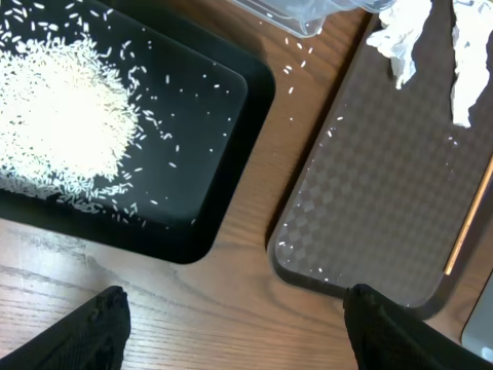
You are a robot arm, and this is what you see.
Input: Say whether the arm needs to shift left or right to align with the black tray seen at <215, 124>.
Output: Left.
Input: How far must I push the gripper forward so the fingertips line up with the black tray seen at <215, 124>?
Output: 232 millimeters.
